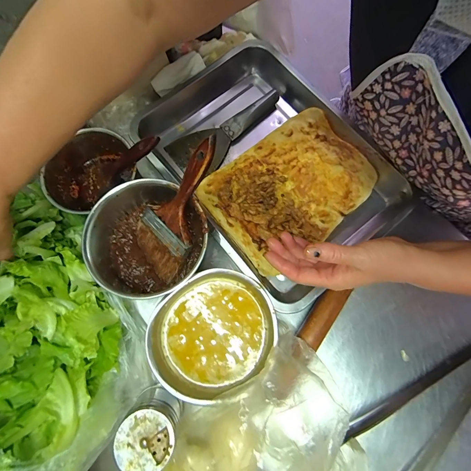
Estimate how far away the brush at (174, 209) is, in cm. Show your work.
Opposite edges: (203, 140), (167, 284)
Actual size across the view: about 19.3 cm
Apparent size = sqrt((203 - 167)^2 + (284 - 140)^2) = 148 px
Focal length: about 280 px
Depth = focal length * actual size / apparent size = 280 * 19.3 / 148 = 36.5 cm
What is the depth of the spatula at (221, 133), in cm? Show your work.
Opposite edges: (167, 153), (279, 95)
Actual size across the view: about 21.8 cm
Apparent size = sqrt((279 - 167)^2 + (153 - 95)^2) = 126 px
Depth = focal length * actual size / apparent size = 280 * 21.8 / 126 = 48.4 cm
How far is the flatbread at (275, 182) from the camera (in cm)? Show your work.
Opposite edges: (234, 243), (351, 144)
Actual size across the view: about 24.6 cm
Apparent size = sqrt((351 - 234)^2 + (243 - 144)^2) = 153 px
Depth = focal length * actual size / apparent size = 280 * 24.6 / 153 = 45.0 cm
